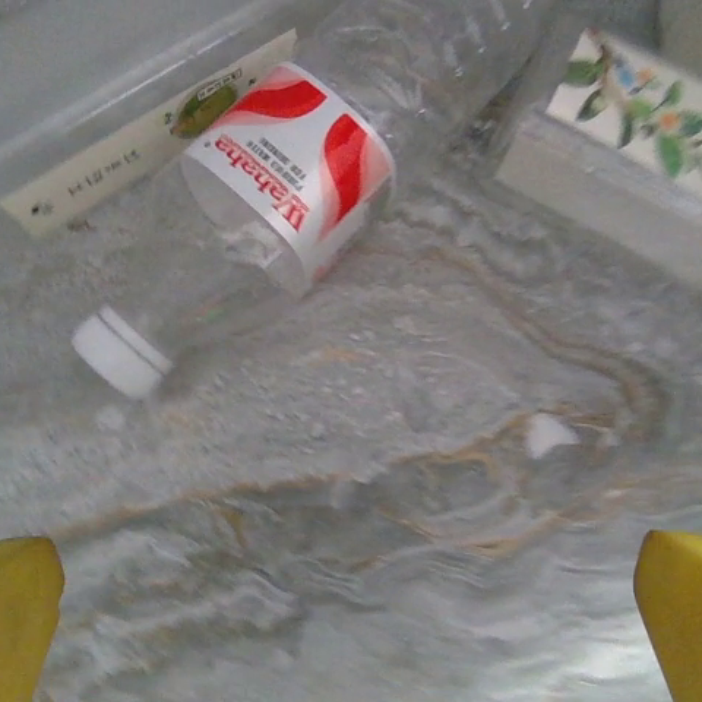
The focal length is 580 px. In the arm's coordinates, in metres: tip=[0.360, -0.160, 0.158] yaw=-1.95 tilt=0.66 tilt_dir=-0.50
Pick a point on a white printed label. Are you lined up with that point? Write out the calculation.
White printed label: at (293, 149)
Where the gripper would land, going straight down: (313, 512)
Offset right in the image ≈ -0.010 m
Offset up in the image ≈ 0.118 m
Image right, in the arm's axes = (cos(yaw), sin(yaw)) = (cos(-1.95), sin(-1.95)) = (-0.370, -0.929)
Image up, in the arm's axes = (-sin(yaw), cos(yaw)) = (0.929, -0.370)
Move = offset right × image right + offset up × image up = -0.010 × (-0.370, -0.929) + 0.118 × (0.929, -0.370) = (0.113, -0.034) m
Goal = tip + move = (0.360, -0.160) + (0.113, -0.034) = (0.473, -0.194) m
Length of the move = √(0.113² + (-0.034)²) = 0.118 m
Lined up (within 0.02 m)? 0.118 ≥ 0.02, so no
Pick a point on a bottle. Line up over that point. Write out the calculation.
Bottle: at (266, 198)
Where the gripper would land, going straight down: (313, 512)
Offset right in the image ≈ -0.018 m
Offset up in the image ≈ 0.100 m
Image right, in the arm's axes = (cos(yaw), sin(yaw)) = (cos(-1.95), sin(-1.95)) = (-0.370, -0.929)
Image up, in the arm's axes = (-sin(yaw), cos(yaw)) = (0.929, -0.370)
Move = offset right × image right + offset up × image up = -0.018 × (-0.370, -0.929) + 0.100 × (0.929, -0.370) = (0.100, -0.020) m
Goal = tip + move = (0.360, -0.160) + (0.100, -0.020) = (0.460, -0.180) m
Length of the move = √(0.100² + (-0.020)²) = 0.102 m
Lined up to begin with (within 0.02 m)? 0.102 ≥ 0.02, so no
